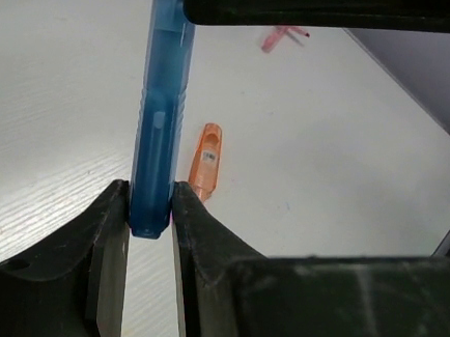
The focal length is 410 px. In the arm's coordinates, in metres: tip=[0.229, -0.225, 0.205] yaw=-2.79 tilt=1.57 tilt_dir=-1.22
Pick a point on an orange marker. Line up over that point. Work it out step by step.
Orange marker: at (203, 172)
Where the gripper would land: (150, 189)
Gap right in the image ≈ 0.107 m
Gap up in the image ≈ 0.144 m
Image right, in the arm's axes = (cos(yaw), sin(yaw)) = (cos(-2.79), sin(-2.79)) = (-0.939, -0.344)
Image up, in the arm's axes = (-sin(yaw), cos(yaw)) = (0.344, -0.939)
Move = gap right × image right + gap up × image up = 0.107 × (-0.939, -0.344) + 0.144 × (0.344, -0.939) = (-0.051, -0.172) m
Goal = tip + move = (0.229, -0.225) + (-0.051, -0.172) = (0.178, -0.397) m
Distance to move = √((-0.051)² + (-0.172)²) = 0.179 m
Lined up to begin with (within 0.02 m)? 0.179 ≥ 0.02, so no
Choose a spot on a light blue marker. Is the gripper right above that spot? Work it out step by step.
Light blue marker: at (171, 30)
Where the gripper would land: (150, 189)
Gap right in the image ≈ -0.012 m (measured parallel to the ground, though from here the point appears right of the landing spot)
Gap up in the image ≈ 0.016 m
Image right, in the arm's axes = (cos(yaw), sin(yaw)) = (cos(-2.79), sin(-2.79)) = (-0.939, -0.344)
Image up, in the arm's axes = (-sin(yaw), cos(yaw)) = (0.344, -0.939)
Move = gap right × image right + gap up × image up = -0.012 × (-0.939, -0.344) + 0.016 × (0.344, -0.939) = (0.017, -0.011) m
Goal = tip + move = (0.229, -0.225) + (0.017, -0.011) = (0.246, -0.236) m
Distance to move = √(0.017² + (-0.011)²) = 0.02025 m
Lined up (within 0.02 m)? 0.02025 ≥ 0.02, so no
